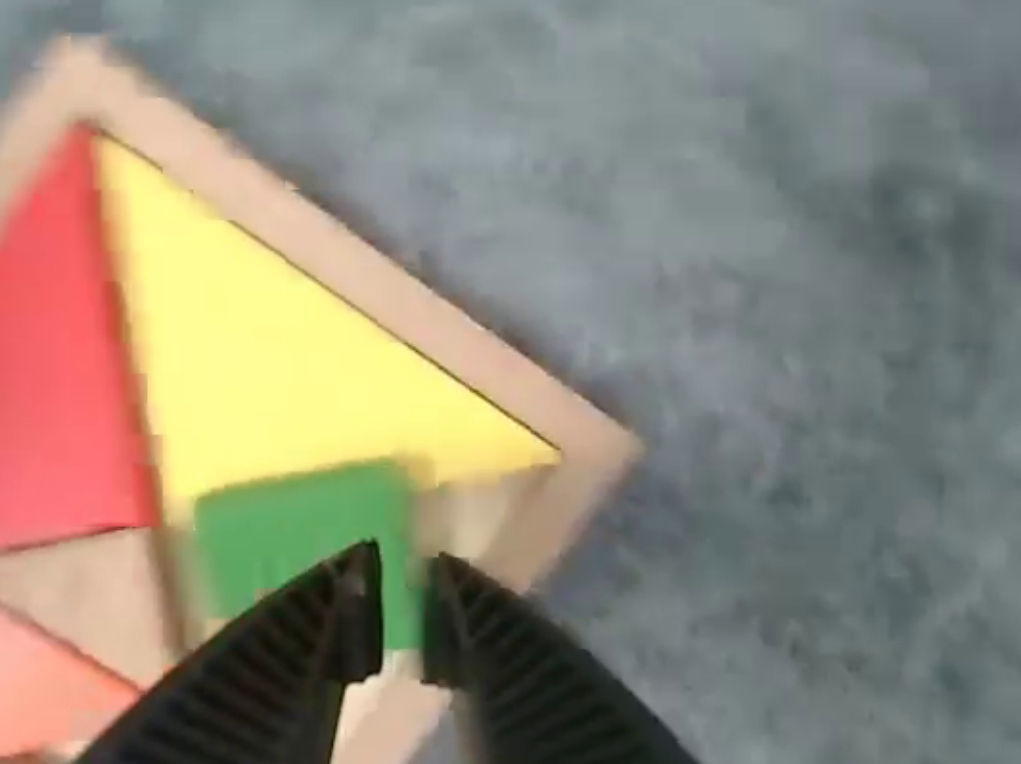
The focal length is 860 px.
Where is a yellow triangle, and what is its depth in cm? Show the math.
Position in the image: (271, 378)
Opposite edges: (175, 516), (332, 294)
Apparent span = √((332 - 175)² + (516 - 294)²) = 272 px
True span ≈ 4.7 cm
Depth = focal length · true span / apparent span = 860 · 4.7 / 272 = 14.9 cm
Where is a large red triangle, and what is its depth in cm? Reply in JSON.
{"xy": [2, 439], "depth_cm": 14.4}
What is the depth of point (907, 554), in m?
0.168
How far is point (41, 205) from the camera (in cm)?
14.2
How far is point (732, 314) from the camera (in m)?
0.162
